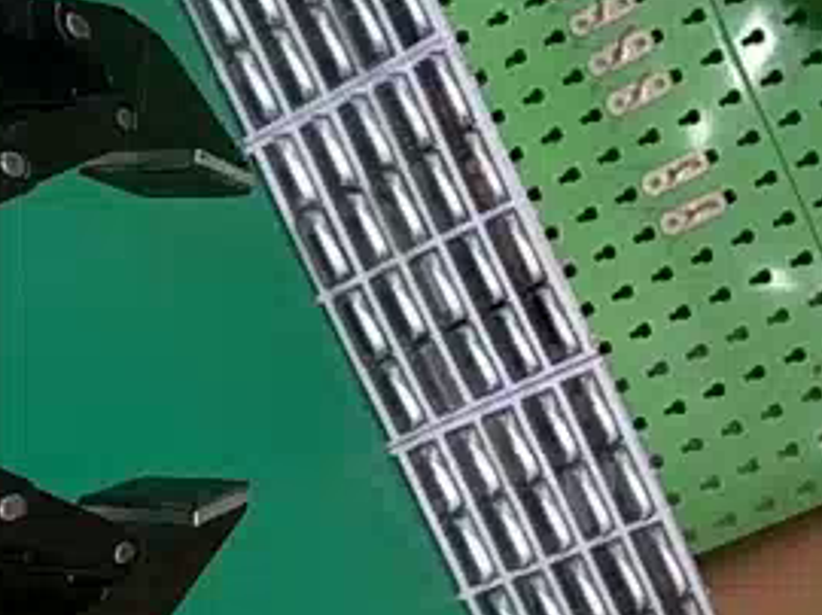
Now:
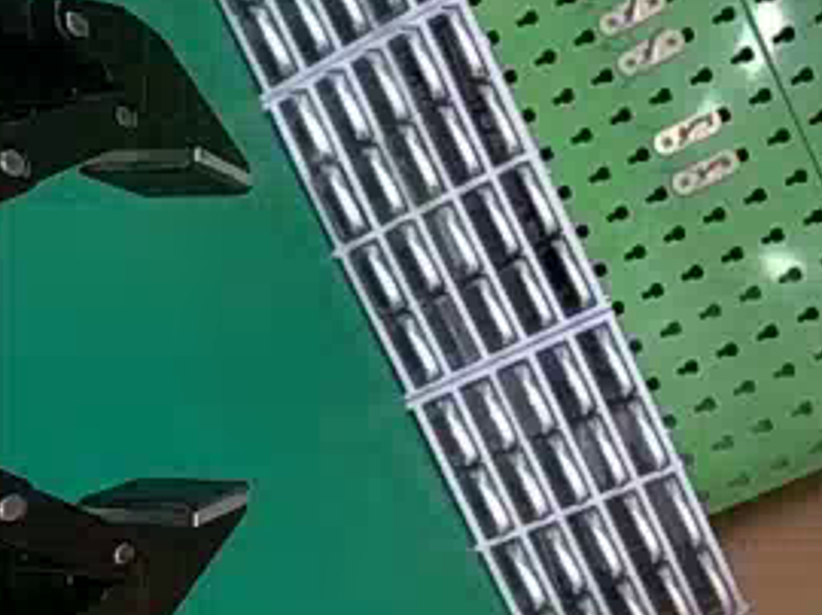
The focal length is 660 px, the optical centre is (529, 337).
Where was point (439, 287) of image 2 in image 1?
[424, 334]
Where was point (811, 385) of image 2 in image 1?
[797, 426]
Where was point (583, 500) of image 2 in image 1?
[567, 548]
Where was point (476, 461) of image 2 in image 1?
[460, 507]
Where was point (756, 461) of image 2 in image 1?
[742, 501]
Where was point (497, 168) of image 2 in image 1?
[483, 215]
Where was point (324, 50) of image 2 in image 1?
[309, 94]
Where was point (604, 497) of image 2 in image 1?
[589, 546]
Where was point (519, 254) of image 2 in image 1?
[504, 301]
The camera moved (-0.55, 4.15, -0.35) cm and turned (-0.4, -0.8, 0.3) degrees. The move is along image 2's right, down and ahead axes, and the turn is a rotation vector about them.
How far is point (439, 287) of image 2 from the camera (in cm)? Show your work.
Match in image 1: (424, 334)
Lens distortion: small
Without the rotation = (424, 334) rotated by (0.4, 0.8, -0.3) degrees = (433, 330)
Parallax in y = 330 − 287 = 43 px
Pixels from centre = 330 − 337 = -7 px
Depth = (focal length × move down − pixels from centre × move ahead) ÷ parallax = (660 × 4.15 − (-7) × (-0.35)) ÷ 43 = (2739 − 2.45) ÷ 43 = 2736.55 ÷ 43 = 63.6 cm
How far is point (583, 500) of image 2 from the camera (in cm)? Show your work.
Match in image 1: (567, 548)
Lens distortion: small
Without the rotation = (567, 548) rotated by (0.4, 0.8, -0.3) degrees = (577, 543)
Parallax in y = 543 − 500 = 43 px
Pixels from centre = 543 − 337 = 206 px
Depth = (focal length × move down − pixels from centre × move ahead) ÷ parallax = (660 × 4.15 − 206 × (-0.35)) ÷ 43 = (2739 − (-72.1)) ÷ 43 = 2811.1 ÷ 43 = 65.4 cm
